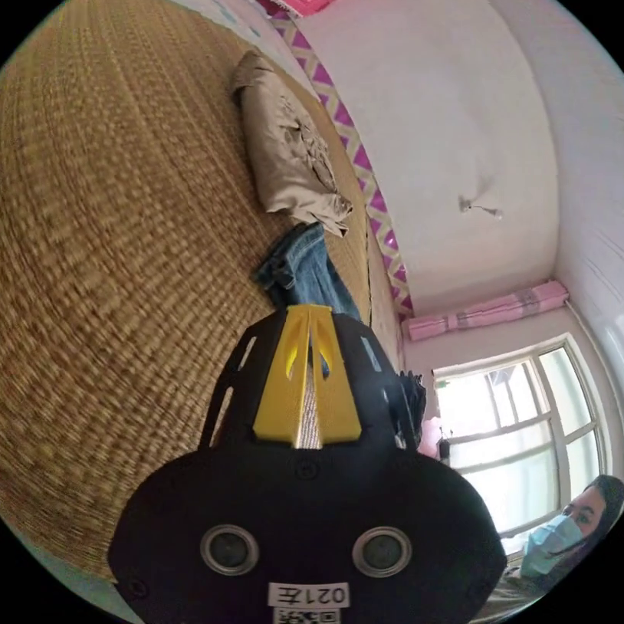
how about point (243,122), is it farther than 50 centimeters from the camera no
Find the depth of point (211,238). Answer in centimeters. The camera is 20.9 centimeters from point (211,238).
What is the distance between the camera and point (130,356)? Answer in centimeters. Depth: 11.6 centimeters.
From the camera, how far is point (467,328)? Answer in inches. About 97.3 inches from the camera.
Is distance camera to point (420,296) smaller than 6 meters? yes
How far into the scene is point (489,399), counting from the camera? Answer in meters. Approximately 1.971 meters.
